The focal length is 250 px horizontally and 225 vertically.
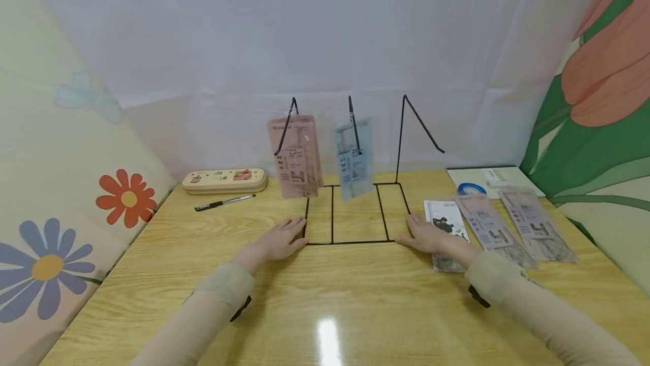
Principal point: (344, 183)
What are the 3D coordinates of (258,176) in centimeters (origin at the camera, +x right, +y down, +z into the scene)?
(-23.4, -2.1, 67.4)

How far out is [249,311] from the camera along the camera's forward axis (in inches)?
17.21

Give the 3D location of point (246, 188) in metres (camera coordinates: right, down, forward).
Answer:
(-0.263, 0.016, 0.665)

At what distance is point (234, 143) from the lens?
0.68 metres

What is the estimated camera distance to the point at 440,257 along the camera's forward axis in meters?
0.51

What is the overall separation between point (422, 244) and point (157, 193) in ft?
2.26

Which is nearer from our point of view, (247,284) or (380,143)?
(247,284)

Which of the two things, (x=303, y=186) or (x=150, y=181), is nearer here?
(x=303, y=186)

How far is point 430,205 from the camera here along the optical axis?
629 millimetres

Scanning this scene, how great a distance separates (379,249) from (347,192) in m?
0.16

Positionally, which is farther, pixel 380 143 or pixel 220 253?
pixel 380 143

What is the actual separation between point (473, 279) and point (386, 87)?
0.47 m

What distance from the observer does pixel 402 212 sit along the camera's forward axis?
616 millimetres

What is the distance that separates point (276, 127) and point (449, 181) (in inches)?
19.54

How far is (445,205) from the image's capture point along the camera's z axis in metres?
0.62

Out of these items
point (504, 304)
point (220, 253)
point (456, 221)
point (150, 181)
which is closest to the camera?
point (504, 304)

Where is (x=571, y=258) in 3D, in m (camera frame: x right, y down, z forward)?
(0.458, 0.165, 0.498)

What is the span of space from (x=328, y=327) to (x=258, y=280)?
0.550 ft

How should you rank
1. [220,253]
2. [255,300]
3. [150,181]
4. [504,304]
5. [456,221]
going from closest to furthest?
[504,304]
[255,300]
[220,253]
[456,221]
[150,181]

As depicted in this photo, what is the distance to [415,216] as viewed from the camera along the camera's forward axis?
0.60 meters

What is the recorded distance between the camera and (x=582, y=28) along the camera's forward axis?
53.3cm

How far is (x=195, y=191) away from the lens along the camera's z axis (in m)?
0.66

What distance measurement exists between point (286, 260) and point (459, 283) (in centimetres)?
34.4
